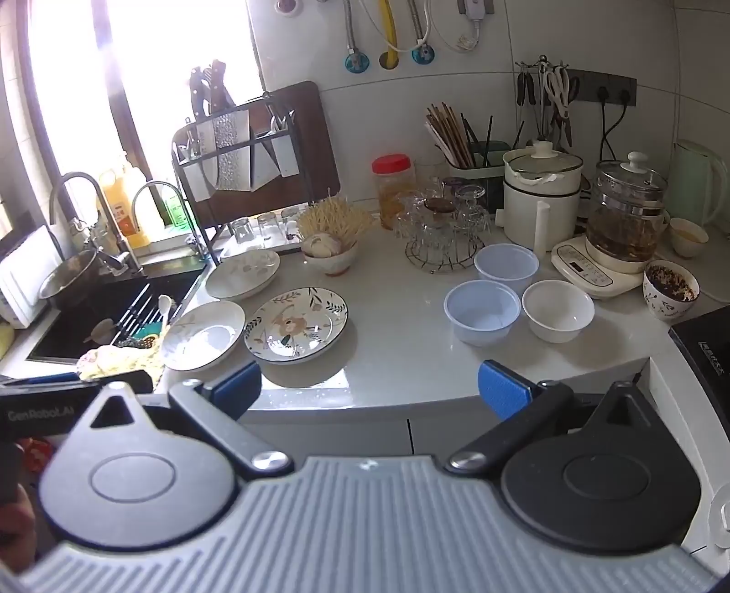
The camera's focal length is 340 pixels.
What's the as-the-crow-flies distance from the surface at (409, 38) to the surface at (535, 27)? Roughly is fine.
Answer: The actual distance between the surface at (409, 38) and the surface at (535, 27) is close to 33 centimetres.
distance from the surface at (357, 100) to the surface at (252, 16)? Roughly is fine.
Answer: A straight line from the surface at (357, 100) to the surface at (252, 16) would be 35 centimetres long.
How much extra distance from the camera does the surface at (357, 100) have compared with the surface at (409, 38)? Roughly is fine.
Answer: Subtracting the depth of the surface at (409, 38) from that of the surface at (357, 100) gives 10 centimetres.
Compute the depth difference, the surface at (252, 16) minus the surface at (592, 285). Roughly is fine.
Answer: From the camera, the surface at (252, 16) is more distant than the surface at (592, 285) by 10 centimetres.
